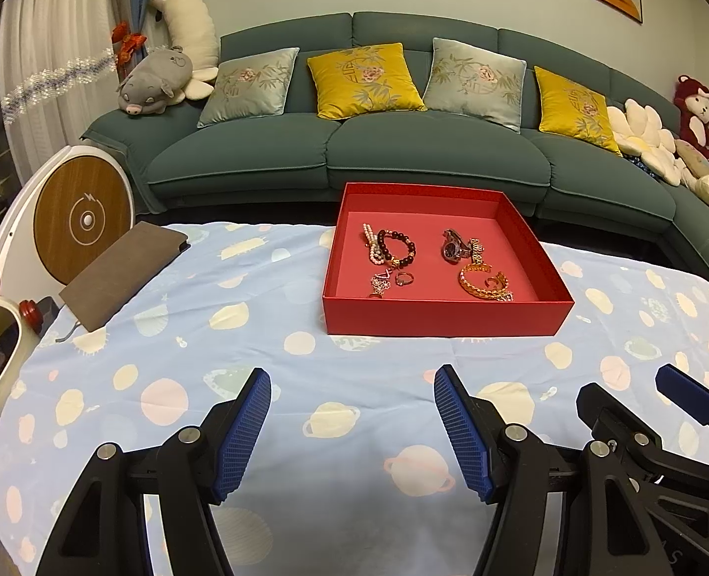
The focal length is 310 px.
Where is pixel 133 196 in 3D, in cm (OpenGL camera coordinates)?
(-88.1, 37.2, -96.3)

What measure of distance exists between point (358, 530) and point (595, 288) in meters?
0.397

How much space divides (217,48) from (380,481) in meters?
1.910

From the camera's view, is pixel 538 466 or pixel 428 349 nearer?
pixel 538 466

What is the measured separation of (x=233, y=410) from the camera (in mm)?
87

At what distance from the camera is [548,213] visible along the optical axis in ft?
2.899

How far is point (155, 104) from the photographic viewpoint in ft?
2.806

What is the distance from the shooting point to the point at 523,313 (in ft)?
0.826

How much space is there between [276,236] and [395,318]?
22.4 cm

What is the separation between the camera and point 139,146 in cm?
87.9

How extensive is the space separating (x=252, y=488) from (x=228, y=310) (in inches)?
7.45

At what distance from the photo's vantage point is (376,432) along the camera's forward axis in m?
0.217

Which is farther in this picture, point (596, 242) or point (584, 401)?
point (596, 242)

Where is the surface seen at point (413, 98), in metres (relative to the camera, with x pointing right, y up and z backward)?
(0.230, 0.746, -1.031)

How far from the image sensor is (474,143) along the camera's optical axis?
819mm

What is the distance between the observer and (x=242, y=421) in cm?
8.5

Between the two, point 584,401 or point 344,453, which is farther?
point 344,453
